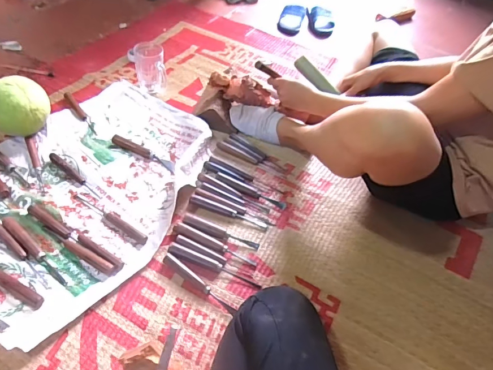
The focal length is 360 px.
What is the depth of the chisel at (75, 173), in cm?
79.7
